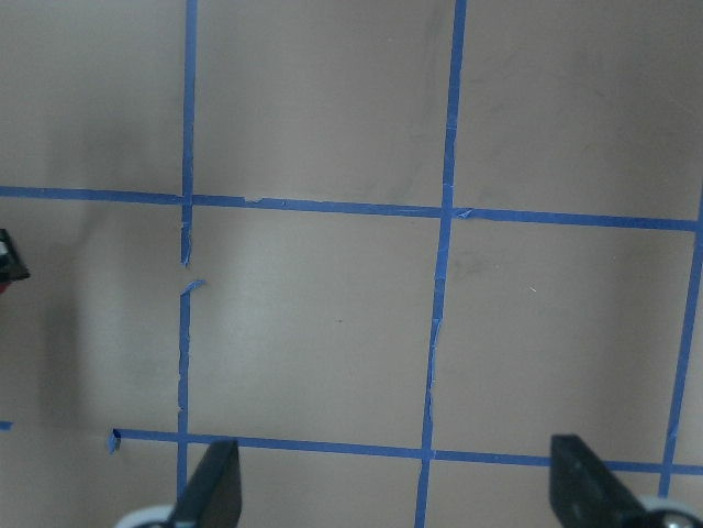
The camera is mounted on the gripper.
How far off is the point at <208, 389> from whoever took this picture? Use a full sentence. From where the picture was taken, the point at <208, 389> is about 19.8 in away.
Camera distance of the point at <506, 490>? Use a full sentence. The distance between the lens and the point at <506, 490> is 20.0 in.
For this image, determine the depth of the point at <613, 397>. Use a full sentence. From the lens, the point at <613, 397> is about 19.3 in away.
Estimate depth: the point at <606, 430>. Use a full sentence. In camera coordinates, the point at <606, 430> has a depth of 19.5 in.
